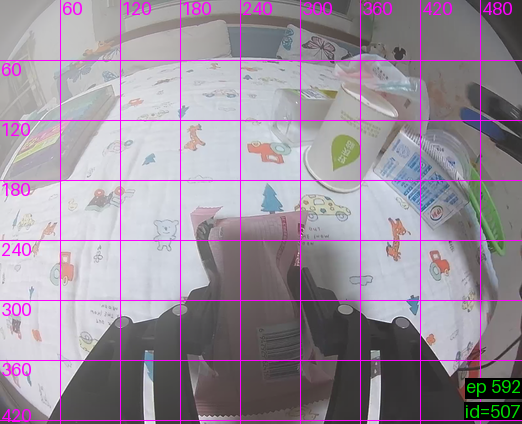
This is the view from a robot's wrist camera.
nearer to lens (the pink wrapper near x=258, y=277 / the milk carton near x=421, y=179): The pink wrapper.
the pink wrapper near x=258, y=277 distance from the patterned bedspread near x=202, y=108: 23.9 centimetres.
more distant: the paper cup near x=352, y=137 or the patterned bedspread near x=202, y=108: The patterned bedspread.
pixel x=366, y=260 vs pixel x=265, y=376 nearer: Pixel x=265, y=376.
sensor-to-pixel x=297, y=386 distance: 6.7 centimetres.
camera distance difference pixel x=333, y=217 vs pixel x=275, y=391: 9.7 centimetres.
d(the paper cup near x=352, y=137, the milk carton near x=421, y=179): 10.0 centimetres.
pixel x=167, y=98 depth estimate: 24.7 centimetres.
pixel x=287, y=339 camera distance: 8.0 centimetres.
